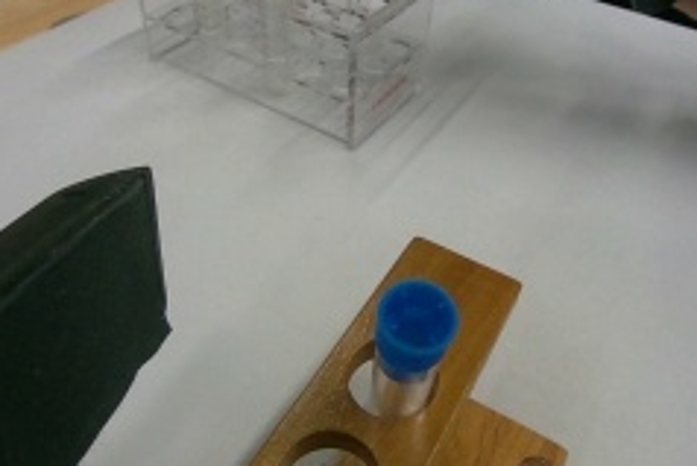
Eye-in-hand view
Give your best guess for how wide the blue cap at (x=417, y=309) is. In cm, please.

1.6 cm

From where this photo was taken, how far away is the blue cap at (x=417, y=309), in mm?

128 mm

